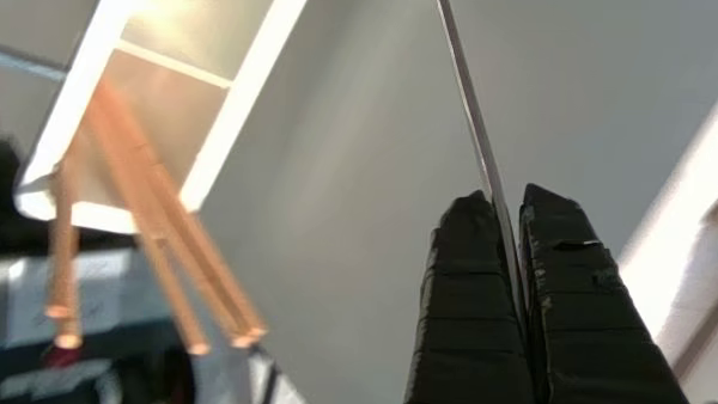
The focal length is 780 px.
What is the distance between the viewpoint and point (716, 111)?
0.750ft

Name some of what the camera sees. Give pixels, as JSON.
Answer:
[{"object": "spoon", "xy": [457, 47]}, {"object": "white utensil caddy", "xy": [259, 81]}]

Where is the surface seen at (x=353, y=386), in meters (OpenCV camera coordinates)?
(-0.002, 0.081, 0.338)

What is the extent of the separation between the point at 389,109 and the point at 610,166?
127 millimetres

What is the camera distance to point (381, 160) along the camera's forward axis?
354 mm

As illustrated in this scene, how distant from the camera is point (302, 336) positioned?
0.368 metres

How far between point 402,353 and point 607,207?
0.368ft

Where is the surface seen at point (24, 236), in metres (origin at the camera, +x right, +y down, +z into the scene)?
(-0.314, 0.034, 0.775)

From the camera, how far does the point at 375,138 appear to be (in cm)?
35.9

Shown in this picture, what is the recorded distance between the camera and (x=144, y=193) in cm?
36.6

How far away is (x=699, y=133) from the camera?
0.759 ft

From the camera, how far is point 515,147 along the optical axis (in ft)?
0.949

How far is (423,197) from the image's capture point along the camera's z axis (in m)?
0.335
